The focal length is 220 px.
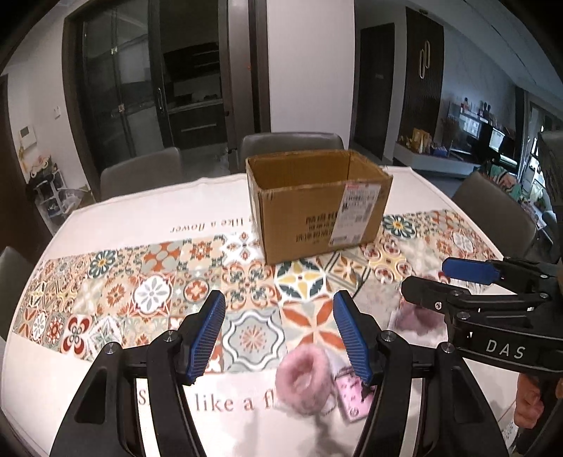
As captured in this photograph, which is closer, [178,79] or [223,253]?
[223,253]

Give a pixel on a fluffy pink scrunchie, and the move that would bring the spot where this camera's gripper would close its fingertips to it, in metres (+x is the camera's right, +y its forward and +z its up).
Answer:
(304, 378), offset (0.027, 0.068, -0.116)

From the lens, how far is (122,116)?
1081 millimetres

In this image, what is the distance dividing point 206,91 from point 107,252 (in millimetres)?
3339

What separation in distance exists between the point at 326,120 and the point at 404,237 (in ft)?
3.974

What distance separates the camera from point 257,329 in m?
0.295

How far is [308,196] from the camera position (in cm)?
30.1

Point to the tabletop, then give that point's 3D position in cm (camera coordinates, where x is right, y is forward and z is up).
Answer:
(116, 210), at (-53.3, 56.0, 9.4)

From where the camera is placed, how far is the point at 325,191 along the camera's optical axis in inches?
11.93

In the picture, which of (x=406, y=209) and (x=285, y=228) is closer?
(x=285, y=228)

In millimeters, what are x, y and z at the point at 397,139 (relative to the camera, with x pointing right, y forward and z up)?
(1490, 2224, 1254)

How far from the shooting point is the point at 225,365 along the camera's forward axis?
252 mm

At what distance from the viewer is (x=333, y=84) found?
1.138 m

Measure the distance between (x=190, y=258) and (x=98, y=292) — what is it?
230 millimetres

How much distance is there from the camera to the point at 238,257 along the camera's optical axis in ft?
1.326

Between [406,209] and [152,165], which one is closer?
[406,209]

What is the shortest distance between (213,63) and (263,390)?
368.7 centimetres

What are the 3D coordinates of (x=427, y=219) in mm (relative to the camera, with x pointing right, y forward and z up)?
(398, 482, 53)

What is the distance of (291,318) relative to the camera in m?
0.307
